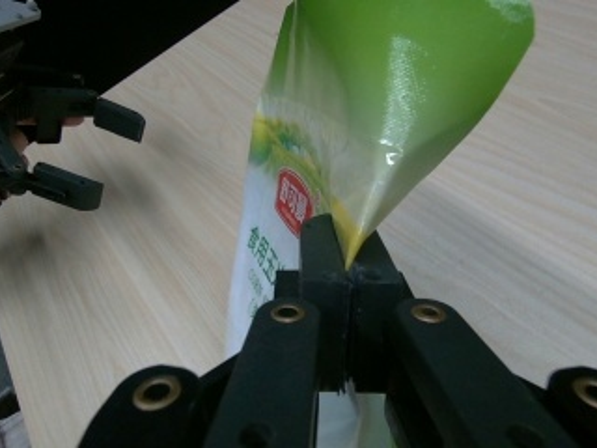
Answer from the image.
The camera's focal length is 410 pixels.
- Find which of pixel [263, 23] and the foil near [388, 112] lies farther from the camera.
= pixel [263, 23]
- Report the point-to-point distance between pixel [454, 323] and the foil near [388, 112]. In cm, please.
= 4.5
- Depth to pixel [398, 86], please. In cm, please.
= 8.6
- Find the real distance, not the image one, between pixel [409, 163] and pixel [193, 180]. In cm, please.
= 29.4
